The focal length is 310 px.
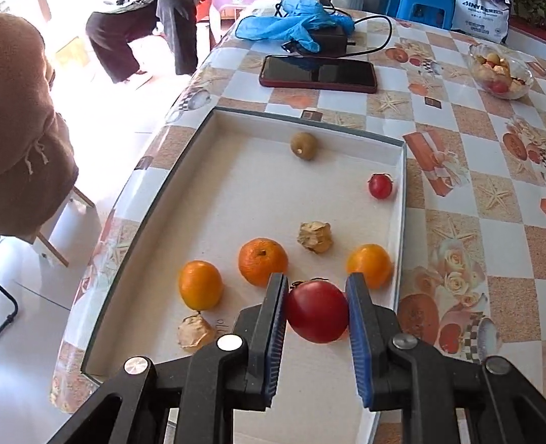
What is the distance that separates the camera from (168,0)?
92.3 cm

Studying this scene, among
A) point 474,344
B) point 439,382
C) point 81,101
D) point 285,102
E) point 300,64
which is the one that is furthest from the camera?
point 81,101

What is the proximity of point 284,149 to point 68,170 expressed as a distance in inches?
29.82

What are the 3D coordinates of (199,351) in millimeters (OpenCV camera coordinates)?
(-20, 35, 77)

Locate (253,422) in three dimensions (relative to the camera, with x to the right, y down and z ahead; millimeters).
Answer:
(-19, 145, 192)

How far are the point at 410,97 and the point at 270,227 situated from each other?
271 mm

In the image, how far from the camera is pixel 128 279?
23.6cm

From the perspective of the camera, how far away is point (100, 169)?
109.2cm

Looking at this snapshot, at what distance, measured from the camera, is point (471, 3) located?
1110 mm

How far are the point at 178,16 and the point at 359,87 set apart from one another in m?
0.982

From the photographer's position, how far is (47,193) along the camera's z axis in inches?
28.18

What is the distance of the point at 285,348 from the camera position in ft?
0.722

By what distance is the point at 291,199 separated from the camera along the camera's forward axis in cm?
29.1

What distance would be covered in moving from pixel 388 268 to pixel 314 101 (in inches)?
9.58

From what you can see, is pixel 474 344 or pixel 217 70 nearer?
pixel 474 344

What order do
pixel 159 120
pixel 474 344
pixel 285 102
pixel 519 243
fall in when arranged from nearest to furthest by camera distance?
pixel 474 344
pixel 519 243
pixel 285 102
pixel 159 120

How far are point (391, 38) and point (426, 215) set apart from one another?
386mm

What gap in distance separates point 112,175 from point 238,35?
2.773 feet

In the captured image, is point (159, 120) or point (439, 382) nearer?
point (439, 382)

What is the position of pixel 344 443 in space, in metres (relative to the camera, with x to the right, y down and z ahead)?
(0.045, 0.161, 0.180)

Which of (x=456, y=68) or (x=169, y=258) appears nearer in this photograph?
(x=169, y=258)

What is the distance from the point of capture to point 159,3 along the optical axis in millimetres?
941

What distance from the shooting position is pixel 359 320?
0.090 meters
